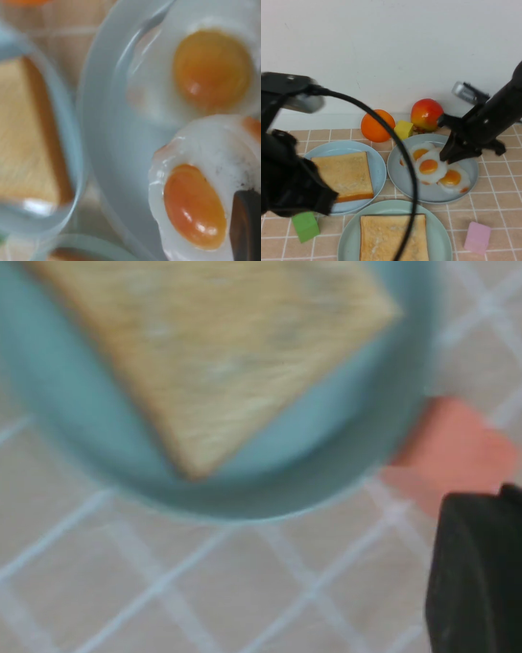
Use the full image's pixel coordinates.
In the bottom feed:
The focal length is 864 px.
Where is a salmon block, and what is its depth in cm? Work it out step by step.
Position in the image: (450, 452)
Endpoints: (422, 509), (486, 419)
Size in pixels = sqrt((486 - 422)^2 + (509 - 419)^2) = 110 px
Real size: about 4.4 cm
Distance = focal length * real size / size in pixels = 864 * 4.4 / 110 = 34.6 cm
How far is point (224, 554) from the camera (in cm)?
33.3
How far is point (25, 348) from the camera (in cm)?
32.0
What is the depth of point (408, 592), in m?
0.351
